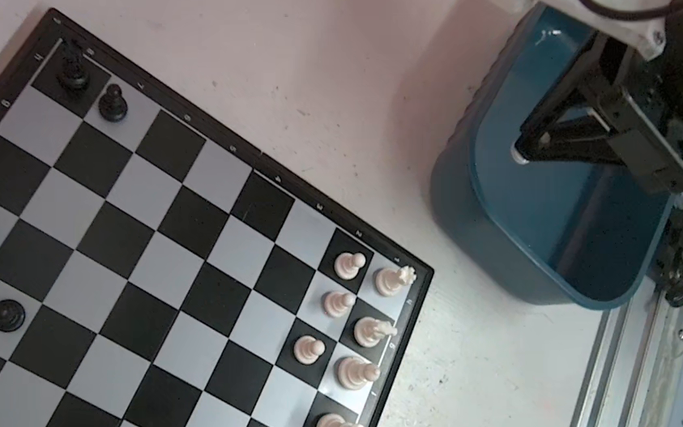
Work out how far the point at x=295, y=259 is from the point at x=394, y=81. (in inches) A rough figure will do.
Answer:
6
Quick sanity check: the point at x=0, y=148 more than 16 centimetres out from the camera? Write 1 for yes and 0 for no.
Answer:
1
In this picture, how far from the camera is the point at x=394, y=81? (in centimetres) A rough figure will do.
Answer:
43
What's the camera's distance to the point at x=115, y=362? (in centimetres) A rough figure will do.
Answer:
28
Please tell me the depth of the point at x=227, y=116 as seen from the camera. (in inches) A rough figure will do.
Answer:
14
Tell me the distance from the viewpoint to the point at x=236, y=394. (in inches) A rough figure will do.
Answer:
12
